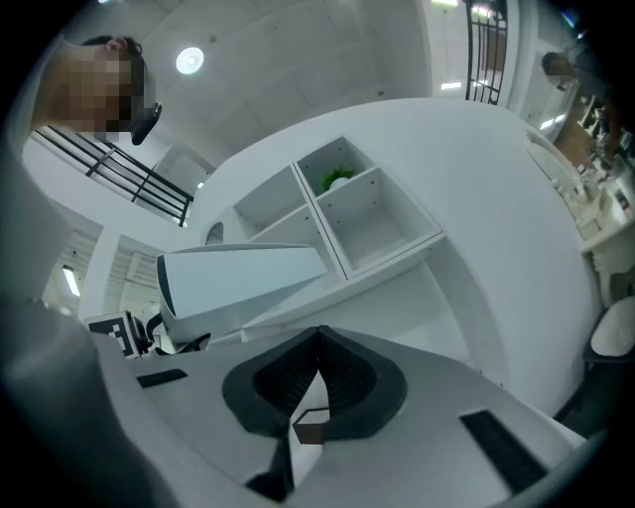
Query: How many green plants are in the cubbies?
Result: Just one
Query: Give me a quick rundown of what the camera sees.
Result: A fisheye view over a gripper with black jaws, facing a white cubby unit and a white box-shaped object against a pale wall. A person with a blurred face is at the upper left, and another person is in the background at the upper right. There are black railings on both sides and a round light on the ceiling.
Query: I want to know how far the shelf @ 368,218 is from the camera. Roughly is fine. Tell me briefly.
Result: The shelf @ 368,218 has a depth from the camera of 67 centimeters.
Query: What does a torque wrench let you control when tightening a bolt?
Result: How much torque is applied
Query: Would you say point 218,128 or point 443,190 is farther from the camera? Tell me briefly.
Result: For point 218,128 versus point 443,190, the deeper object is point 218,128.
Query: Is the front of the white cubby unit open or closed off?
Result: It's open, so you can see into the compartments.
